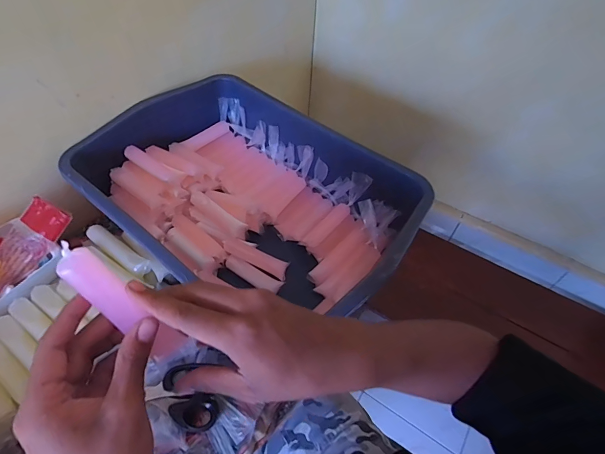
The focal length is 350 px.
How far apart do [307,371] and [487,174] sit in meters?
1.002

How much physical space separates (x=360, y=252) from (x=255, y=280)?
17.5 centimetres

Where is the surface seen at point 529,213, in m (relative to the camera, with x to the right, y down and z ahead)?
(0.662, -0.041, 1.066)

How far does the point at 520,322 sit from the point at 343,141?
73.6 centimetres

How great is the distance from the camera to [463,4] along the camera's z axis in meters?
0.738

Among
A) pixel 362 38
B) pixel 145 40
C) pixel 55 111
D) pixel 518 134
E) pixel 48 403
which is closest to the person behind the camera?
pixel 48 403

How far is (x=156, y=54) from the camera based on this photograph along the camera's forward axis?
0.608 metres

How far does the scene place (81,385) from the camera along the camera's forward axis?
0.842 feet

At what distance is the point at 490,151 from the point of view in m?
1.004

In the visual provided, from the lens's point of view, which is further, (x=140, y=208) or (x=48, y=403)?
(x=140, y=208)

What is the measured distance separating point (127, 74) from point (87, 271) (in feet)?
1.507

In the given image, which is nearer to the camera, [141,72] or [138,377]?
[138,377]

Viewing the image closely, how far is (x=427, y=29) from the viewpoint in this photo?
0.856 meters

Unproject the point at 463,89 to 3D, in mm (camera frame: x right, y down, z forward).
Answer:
(400, -344, 904)

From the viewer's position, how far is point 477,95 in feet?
2.903

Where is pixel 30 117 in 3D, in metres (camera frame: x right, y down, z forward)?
(-0.382, -0.154, 0.480)

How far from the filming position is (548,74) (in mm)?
686

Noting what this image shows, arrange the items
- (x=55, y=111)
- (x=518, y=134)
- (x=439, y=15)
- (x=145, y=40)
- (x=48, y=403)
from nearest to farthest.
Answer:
(x=48, y=403)
(x=55, y=111)
(x=145, y=40)
(x=439, y=15)
(x=518, y=134)

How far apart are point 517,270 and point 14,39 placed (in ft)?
4.070

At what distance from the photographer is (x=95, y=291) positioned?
24.9cm

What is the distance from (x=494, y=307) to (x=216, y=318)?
94.4 centimetres

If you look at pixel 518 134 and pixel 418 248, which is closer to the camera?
pixel 518 134

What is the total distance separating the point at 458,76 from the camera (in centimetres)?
88.6
